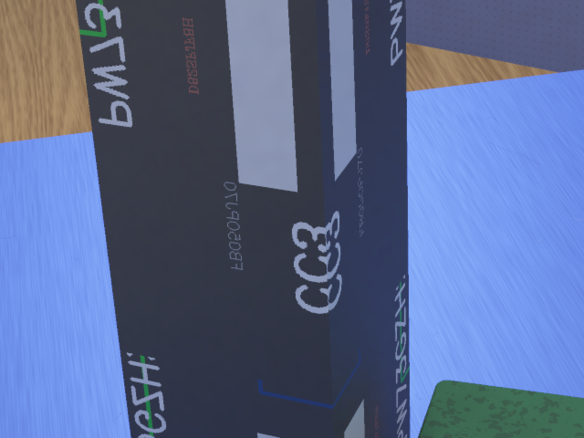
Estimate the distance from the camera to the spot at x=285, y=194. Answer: 41 centimetres.
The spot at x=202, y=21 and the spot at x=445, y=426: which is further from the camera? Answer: The spot at x=445, y=426 is further.
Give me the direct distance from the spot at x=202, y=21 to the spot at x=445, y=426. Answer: Best guess: 16 centimetres.
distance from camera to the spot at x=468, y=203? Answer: About 67 centimetres from the camera.
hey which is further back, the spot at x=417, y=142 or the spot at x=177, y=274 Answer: That's the spot at x=417, y=142.
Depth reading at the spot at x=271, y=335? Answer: Approximately 43 centimetres.
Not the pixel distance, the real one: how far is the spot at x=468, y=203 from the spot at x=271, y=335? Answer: Just about 26 centimetres.
